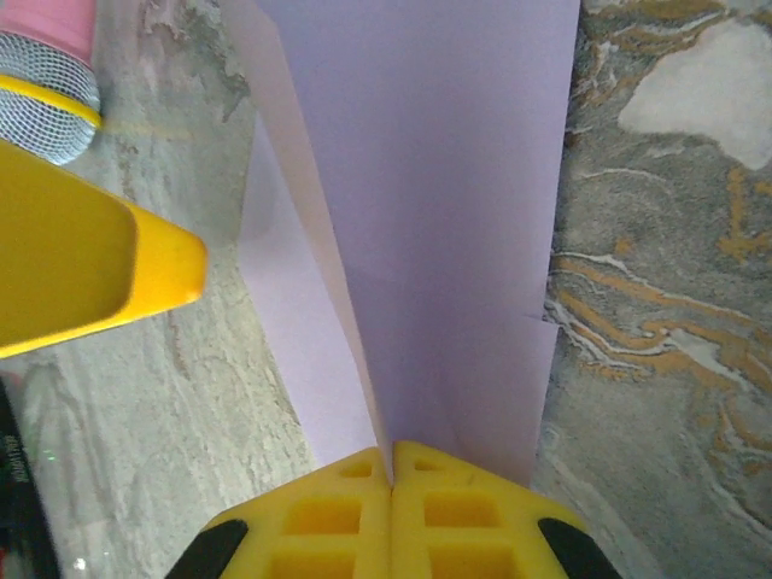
the sheet at <446, 217> side relative to gripper (left/right) - Right
tool tip to the sheet at <446, 217> along axis - 2 cm
